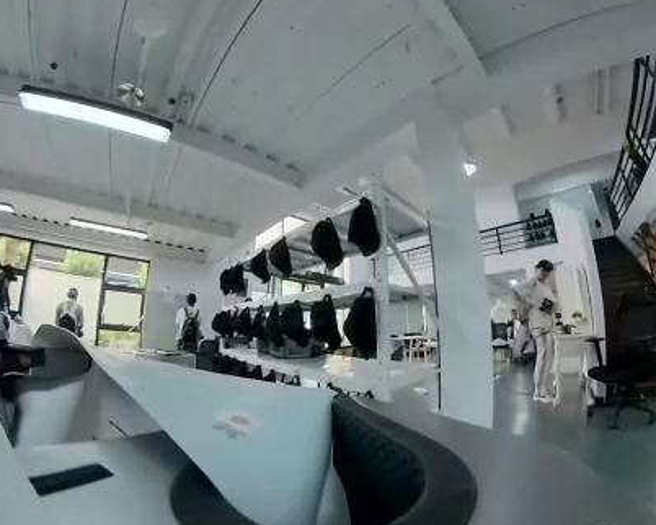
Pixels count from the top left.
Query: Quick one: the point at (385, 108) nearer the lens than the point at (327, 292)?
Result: no
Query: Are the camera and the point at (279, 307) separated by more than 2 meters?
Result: no
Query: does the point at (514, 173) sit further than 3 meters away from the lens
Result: yes
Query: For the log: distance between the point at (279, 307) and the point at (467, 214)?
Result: about 1.26 meters
